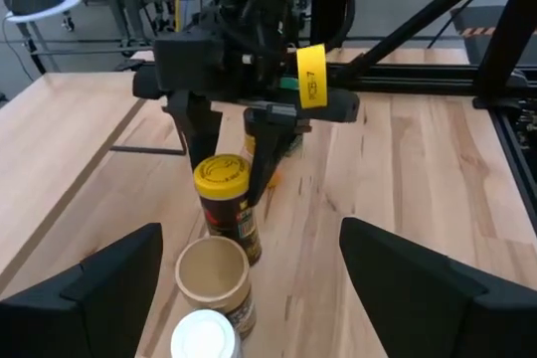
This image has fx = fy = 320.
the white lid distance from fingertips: 14 centimeters
